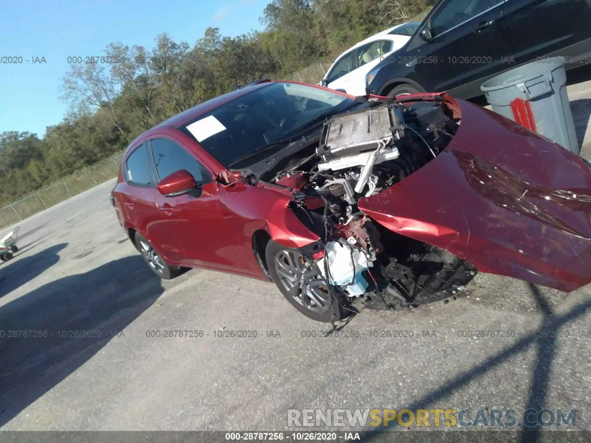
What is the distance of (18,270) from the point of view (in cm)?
1085

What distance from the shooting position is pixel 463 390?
2.58m

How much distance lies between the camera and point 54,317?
642cm

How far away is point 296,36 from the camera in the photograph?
44.8 metres

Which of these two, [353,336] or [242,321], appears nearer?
[353,336]

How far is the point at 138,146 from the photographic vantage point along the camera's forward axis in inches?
219

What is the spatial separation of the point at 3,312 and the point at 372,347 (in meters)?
6.79

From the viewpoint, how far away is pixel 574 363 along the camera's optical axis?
2.48 m

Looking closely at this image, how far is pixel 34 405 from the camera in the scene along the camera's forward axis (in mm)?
4246

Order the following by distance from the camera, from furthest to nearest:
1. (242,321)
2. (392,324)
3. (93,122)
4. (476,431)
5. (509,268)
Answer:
1. (93,122)
2. (242,321)
3. (392,324)
4. (509,268)
5. (476,431)

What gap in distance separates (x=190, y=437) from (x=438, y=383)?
1572mm

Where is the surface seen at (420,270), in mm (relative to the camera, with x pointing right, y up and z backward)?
(884, -350, -3398)

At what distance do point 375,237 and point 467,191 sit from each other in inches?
25.3

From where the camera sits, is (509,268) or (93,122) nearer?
(509,268)

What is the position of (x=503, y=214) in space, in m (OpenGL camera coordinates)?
(1.26, 0.04, -2.90)

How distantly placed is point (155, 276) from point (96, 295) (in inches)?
36.0

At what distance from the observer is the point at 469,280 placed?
3.39 meters

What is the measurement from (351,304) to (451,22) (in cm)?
504

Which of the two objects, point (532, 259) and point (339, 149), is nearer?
point (532, 259)

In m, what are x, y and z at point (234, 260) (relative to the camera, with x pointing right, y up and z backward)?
(-0.55, -0.35, -4.28)

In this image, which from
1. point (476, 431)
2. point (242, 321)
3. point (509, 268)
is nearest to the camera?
point (476, 431)

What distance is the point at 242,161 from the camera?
4.02 meters

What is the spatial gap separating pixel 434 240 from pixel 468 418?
97 centimetres
